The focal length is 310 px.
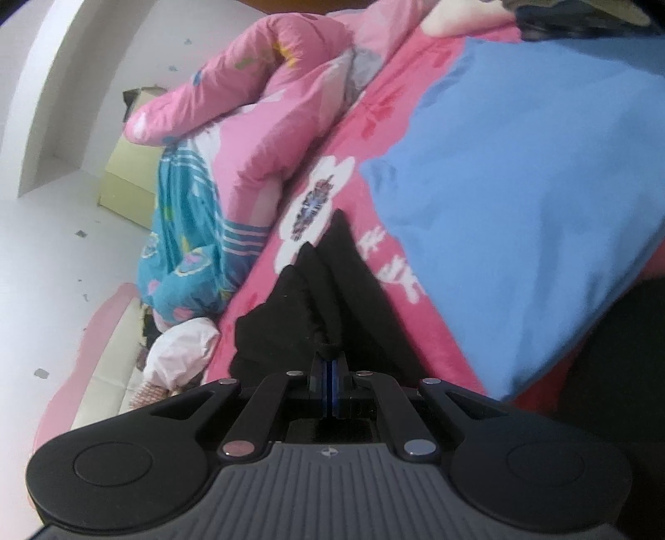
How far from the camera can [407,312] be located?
0.197 metres

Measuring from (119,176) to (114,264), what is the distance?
734 mm

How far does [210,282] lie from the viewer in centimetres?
76.3

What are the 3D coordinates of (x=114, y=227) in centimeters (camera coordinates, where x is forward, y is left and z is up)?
(199.3, 170.5, 45.3)

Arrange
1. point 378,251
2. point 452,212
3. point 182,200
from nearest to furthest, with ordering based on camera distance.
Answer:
1. point 452,212
2. point 378,251
3. point 182,200

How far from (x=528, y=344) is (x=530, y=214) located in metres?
0.059

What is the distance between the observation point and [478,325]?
0.137 metres

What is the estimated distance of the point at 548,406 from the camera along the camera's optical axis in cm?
10.9

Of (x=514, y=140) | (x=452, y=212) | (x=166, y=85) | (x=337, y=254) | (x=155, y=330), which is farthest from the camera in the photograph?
(x=166, y=85)

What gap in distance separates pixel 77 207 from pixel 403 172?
2688 mm

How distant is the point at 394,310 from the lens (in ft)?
0.686

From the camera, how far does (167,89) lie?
75.71 inches

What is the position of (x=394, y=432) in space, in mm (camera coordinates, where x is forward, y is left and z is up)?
(63, -15, -33)

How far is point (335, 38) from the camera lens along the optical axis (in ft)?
2.038

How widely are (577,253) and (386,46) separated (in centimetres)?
68.6

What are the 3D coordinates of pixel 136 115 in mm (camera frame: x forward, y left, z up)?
(777, 654, 574)

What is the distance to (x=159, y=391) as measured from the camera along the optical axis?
0.709 meters

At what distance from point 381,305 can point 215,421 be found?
157mm

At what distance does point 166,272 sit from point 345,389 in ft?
3.201

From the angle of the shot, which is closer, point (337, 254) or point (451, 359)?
point (451, 359)

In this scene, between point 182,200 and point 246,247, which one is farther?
point 182,200

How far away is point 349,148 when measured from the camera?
0.498 meters
